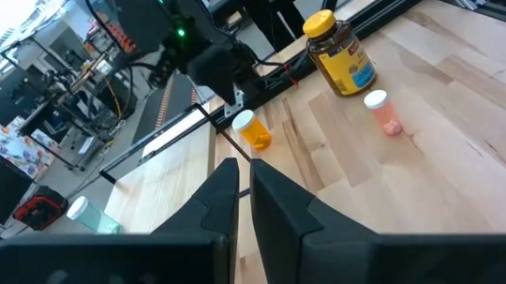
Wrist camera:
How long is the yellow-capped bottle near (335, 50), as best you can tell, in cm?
14cm or so.

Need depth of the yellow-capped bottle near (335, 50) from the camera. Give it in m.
Somewhere near 0.44m.

